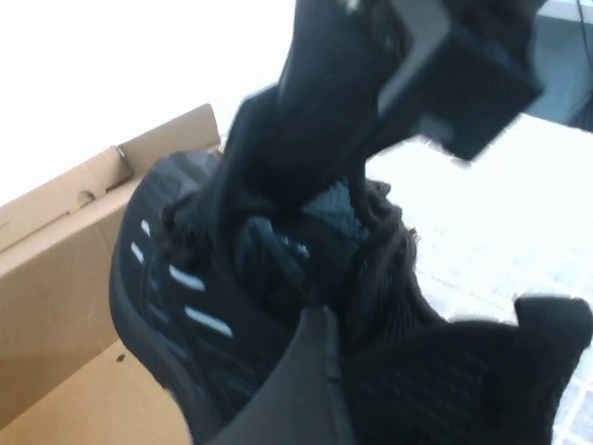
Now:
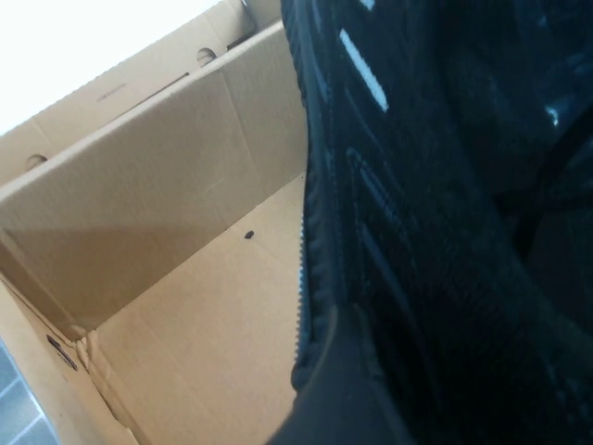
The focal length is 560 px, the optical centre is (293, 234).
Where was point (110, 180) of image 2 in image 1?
out of view
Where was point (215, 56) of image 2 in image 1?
[94, 197]
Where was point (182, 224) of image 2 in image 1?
[59, 352]
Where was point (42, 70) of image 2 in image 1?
out of view
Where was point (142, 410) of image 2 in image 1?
out of view
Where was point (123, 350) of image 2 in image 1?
out of view
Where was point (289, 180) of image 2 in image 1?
hidden
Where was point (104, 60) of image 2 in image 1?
out of view
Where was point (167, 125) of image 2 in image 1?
[47, 269]
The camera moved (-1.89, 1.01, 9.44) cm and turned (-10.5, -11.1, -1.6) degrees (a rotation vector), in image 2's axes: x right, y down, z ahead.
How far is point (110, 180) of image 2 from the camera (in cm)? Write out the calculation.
Match in image 1: out of view, so can't triangulate
Depth by eye ≈ 34.1 cm
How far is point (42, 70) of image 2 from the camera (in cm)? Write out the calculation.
Match in image 1: out of view, so can't triangulate
Depth by eye ≈ 48.9 cm
